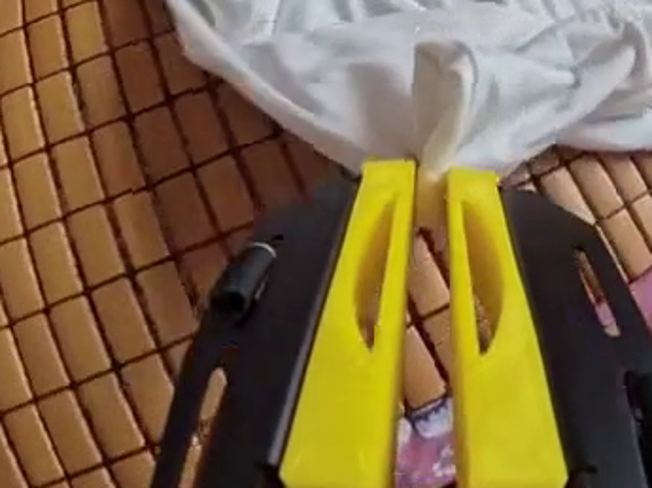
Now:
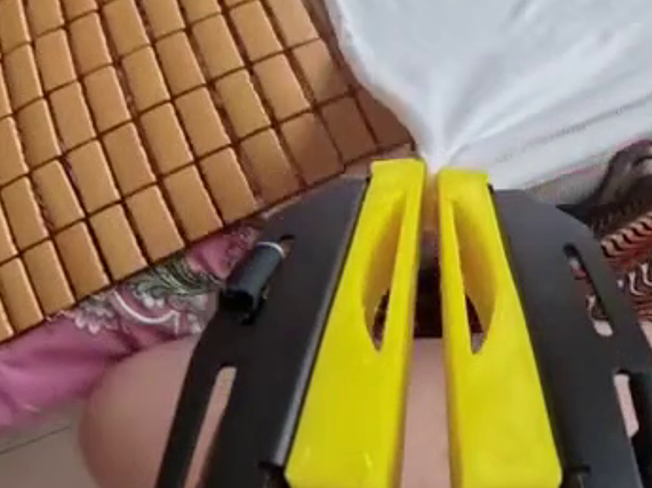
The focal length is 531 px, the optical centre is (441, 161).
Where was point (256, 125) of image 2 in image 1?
[118, 435]
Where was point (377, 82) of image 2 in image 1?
hidden
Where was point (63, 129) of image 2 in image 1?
out of view
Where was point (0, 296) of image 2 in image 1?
out of view
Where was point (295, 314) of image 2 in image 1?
on the gripper
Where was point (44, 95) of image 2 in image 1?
out of view
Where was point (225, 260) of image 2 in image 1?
out of view
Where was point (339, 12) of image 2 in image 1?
hidden
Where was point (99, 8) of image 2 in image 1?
out of view
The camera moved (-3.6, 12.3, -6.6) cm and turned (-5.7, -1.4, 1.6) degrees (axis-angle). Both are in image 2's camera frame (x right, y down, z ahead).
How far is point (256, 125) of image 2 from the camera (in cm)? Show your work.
Same point in image 1: (118, 435)
Lens distortion: too large to triangulate
Depth ≈ 26.9 cm
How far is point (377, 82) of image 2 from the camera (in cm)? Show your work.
Same point in image 1: hidden, so can't triangulate
Depth ≈ 27.8 cm
